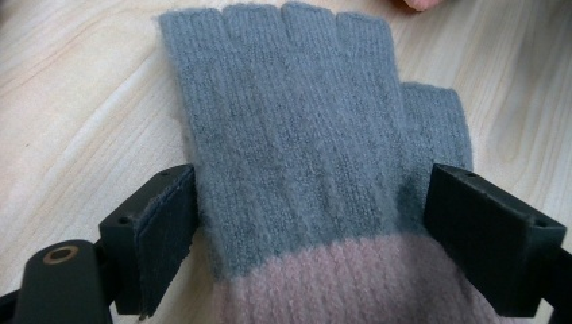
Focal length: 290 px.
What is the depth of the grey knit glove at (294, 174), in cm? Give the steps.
Real size: about 9.3 cm
Edge pixels: (198, 193), (469, 142)
Size in pixels = sqrt((469 - 198)^2 + (193 - 142)^2) = 276 px
Depth = focal length * real size / size in pixels = 290 * 9.3 / 276 = 9.8 cm
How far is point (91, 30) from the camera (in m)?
0.124
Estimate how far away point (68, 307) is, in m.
0.046
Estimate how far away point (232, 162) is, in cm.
8.8
